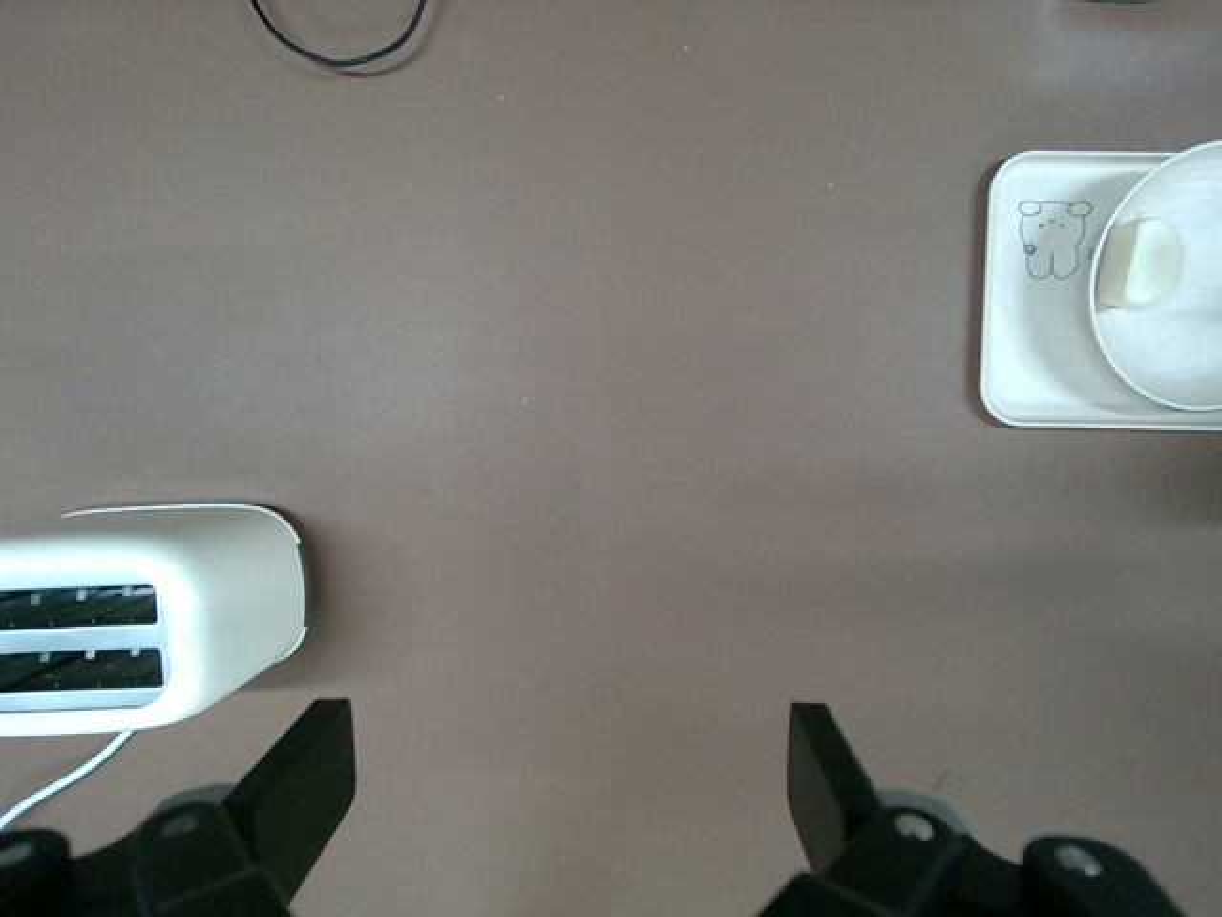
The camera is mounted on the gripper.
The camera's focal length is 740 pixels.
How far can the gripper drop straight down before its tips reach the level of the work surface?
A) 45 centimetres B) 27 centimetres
A
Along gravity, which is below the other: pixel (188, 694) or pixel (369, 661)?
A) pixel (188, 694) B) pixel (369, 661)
B
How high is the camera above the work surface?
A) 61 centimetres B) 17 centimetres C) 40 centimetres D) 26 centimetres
A
